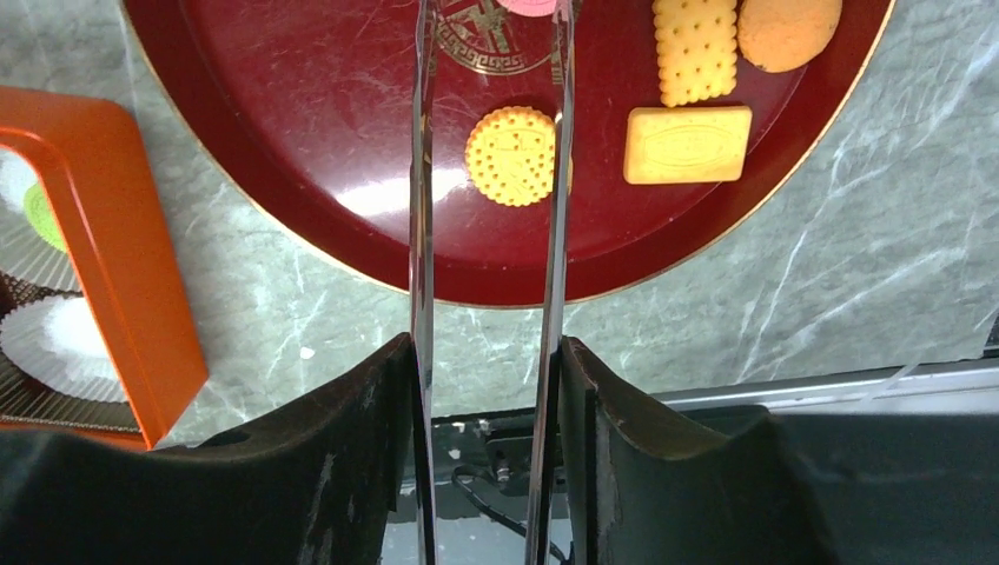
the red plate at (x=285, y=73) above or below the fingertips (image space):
above
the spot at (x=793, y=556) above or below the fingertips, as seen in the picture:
below
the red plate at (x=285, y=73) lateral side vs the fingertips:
left
